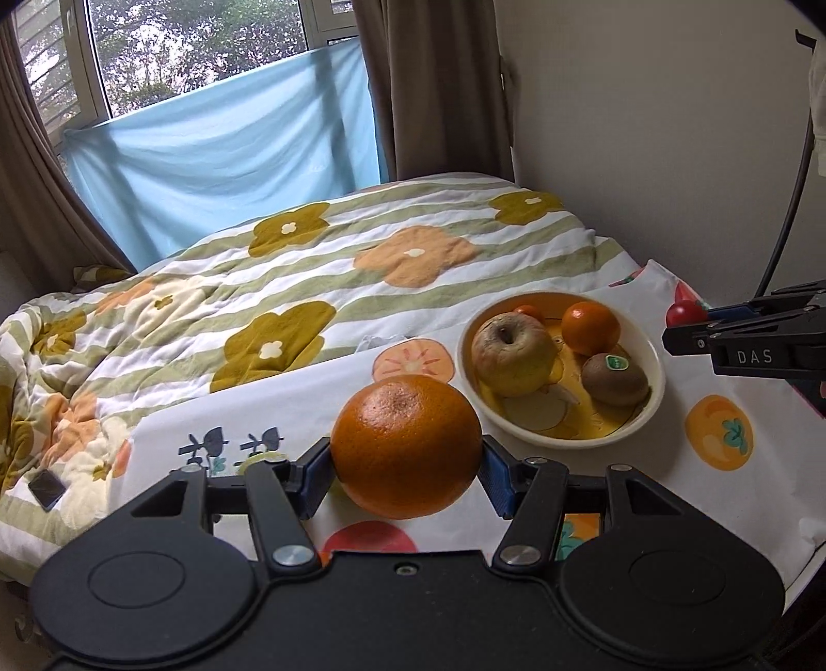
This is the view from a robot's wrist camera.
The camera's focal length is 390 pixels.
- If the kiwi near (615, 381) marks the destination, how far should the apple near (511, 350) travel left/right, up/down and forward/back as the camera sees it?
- right 0.093 metres, down 0.026 metres, back 0.010 metres
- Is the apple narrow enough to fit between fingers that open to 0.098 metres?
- yep
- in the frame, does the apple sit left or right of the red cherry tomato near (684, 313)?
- left
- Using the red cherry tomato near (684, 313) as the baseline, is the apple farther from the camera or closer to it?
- farther
